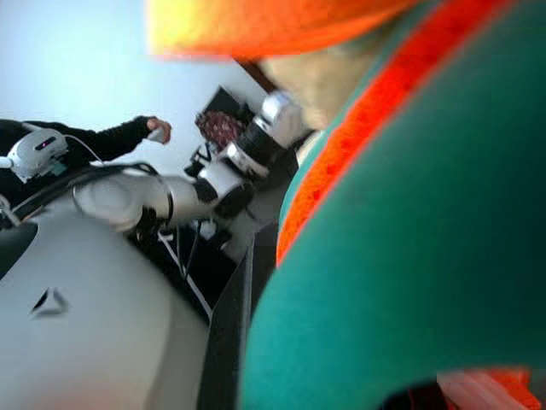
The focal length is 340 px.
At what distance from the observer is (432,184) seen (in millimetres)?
62

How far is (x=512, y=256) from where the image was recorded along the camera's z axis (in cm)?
5.9

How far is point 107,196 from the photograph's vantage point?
33.4 centimetres

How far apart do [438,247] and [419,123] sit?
24 millimetres

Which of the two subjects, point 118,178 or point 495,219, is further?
point 118,178

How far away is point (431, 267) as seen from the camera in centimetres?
6.1

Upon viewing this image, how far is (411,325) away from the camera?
6.3cm

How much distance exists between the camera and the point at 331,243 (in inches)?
2.67

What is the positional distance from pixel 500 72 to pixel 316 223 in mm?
44

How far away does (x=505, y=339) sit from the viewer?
62 mm

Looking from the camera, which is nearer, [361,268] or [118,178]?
[361,268]

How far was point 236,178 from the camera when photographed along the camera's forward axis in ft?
1.479

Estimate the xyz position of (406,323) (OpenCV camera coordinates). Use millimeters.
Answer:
(26, 22, 62)

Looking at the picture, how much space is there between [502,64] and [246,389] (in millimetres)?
82

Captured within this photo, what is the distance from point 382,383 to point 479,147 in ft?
0.161

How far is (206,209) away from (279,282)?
360 mm

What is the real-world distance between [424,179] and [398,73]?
2.5 centimetres

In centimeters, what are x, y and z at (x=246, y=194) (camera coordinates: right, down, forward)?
(-3.0, -1.4, 45.5)

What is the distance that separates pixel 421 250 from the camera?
0.201ft

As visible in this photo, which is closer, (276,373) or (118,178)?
(276,373)

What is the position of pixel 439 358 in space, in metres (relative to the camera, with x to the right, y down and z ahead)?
(0.033, 0.030, 0.064)
